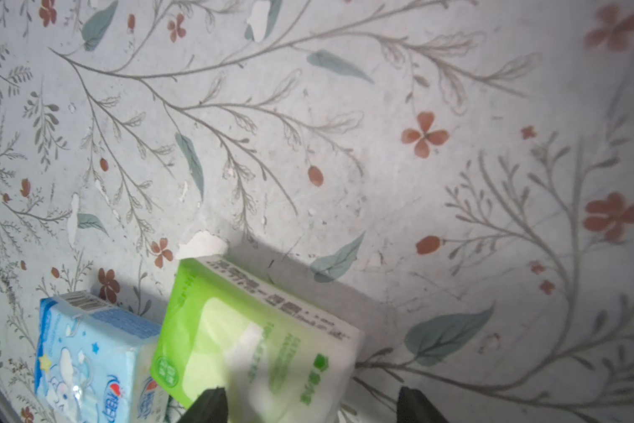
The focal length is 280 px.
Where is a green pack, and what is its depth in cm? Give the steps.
Pixel: (248, 340)
Opposite edges: (161, 328), (333, 418)
Apparent size = sqrt((333 - 161)^2 + (418 - 328)^2) = 194 px
Physical size ≈ 7.0 cm
Distance from the camera = focal length * physical size / apparent size = 280 * 7.0 / 194 = 10.1 cm
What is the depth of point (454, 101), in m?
0.10
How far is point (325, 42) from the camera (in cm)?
11.1
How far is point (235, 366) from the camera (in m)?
0.10
